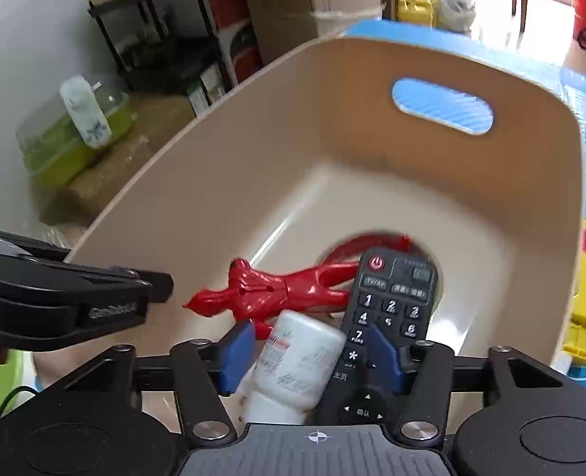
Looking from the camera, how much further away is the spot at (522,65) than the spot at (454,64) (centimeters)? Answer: About 17.6 cm further away.
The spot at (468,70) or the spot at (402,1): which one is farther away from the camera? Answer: The spot at (402,1).
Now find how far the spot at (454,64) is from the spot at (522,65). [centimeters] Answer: Roughly 30.6 cm in a straight line.
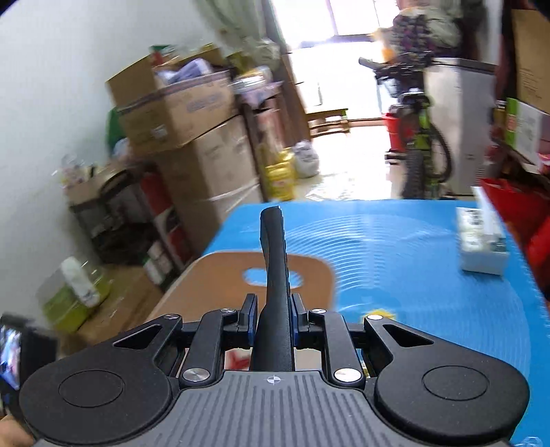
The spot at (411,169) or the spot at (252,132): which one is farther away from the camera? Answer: The spot at (252,132).
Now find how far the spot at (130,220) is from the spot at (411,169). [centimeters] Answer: Roughly 120.6 cm in a straight line.
